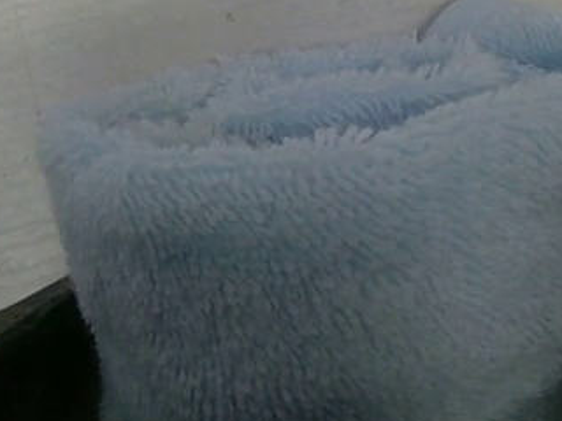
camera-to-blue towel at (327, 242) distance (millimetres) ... 83
